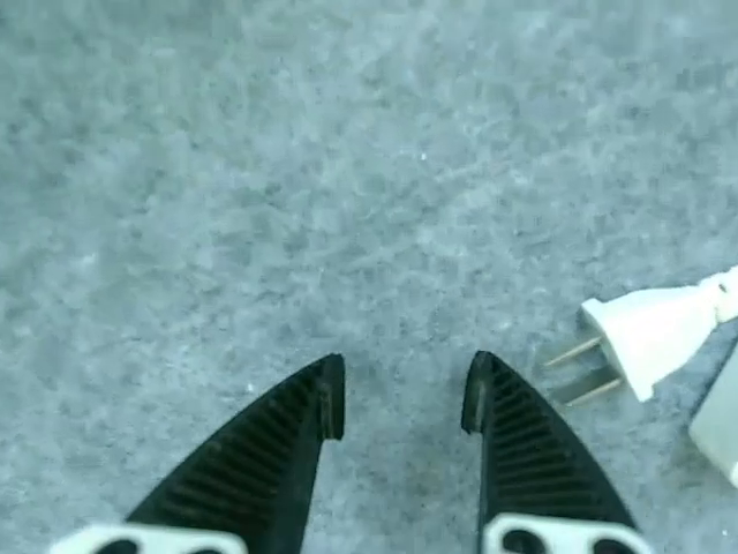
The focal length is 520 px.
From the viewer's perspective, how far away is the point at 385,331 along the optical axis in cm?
16.7

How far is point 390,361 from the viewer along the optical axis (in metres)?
0.170

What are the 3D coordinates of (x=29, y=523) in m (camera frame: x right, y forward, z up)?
(-0.134, 0.197, -0.094)

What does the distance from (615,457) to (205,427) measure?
0.451 feet

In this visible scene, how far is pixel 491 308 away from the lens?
0.163 m

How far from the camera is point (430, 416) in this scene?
0.175 metres

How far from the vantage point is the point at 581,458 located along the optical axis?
93 millimetres

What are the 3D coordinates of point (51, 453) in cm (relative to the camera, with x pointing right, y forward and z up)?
(-11.8, 18.7, -6.3)

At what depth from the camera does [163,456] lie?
0.186 metres

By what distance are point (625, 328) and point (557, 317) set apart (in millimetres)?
20

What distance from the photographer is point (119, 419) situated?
0.182 metres

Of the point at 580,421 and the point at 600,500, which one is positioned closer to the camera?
the point at 600,500

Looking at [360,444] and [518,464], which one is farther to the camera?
[360,444]

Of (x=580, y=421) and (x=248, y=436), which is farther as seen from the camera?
(x=580, y=421)

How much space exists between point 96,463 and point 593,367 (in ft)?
0.578

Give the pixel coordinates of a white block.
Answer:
[720, 418]

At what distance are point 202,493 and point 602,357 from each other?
12.9 cm

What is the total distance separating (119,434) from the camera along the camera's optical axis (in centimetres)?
18.4
